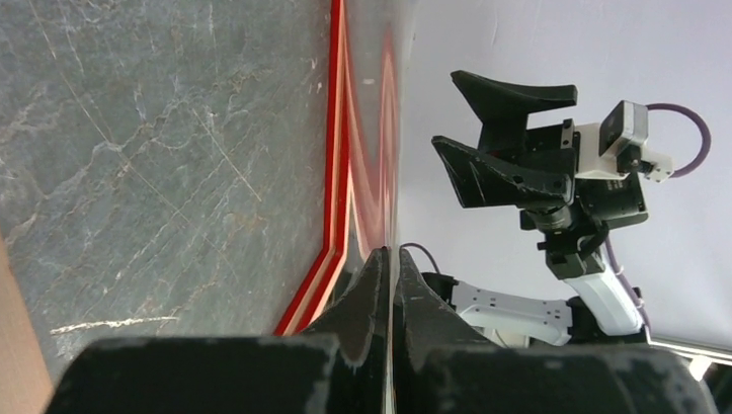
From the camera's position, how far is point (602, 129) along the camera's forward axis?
389 mm

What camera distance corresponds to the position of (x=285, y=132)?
29.1cm

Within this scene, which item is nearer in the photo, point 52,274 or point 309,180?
point 52,274

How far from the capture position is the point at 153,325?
0.602 ft

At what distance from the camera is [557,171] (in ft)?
1.275

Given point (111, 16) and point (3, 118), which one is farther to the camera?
point (111, 16)

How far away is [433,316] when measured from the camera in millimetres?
86

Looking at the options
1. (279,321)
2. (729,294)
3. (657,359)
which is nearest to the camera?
(657,359)

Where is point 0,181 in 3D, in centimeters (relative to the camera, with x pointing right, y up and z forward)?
(-8.8, 0.6, 11.2)

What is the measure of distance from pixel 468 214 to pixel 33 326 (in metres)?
0.914

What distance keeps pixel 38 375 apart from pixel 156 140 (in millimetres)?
82

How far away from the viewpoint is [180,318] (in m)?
0.203

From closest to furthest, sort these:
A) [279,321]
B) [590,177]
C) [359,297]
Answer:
[359,297]
[279,321]
[590,177]

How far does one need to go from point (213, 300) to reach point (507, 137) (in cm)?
32.3

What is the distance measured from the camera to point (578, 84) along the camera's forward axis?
2.613 ft

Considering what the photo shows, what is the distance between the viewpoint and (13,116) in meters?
0.113

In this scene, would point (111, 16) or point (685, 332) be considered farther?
point (685, 332)

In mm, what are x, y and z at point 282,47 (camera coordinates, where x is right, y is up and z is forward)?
(-49, 95, 263)

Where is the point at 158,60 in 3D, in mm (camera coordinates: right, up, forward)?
(-73, 52, 159)

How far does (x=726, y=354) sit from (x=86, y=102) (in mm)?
1322

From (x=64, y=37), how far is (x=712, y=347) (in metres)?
1.329

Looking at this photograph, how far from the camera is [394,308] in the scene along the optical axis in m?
0.092

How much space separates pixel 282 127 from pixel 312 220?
0.122 metres
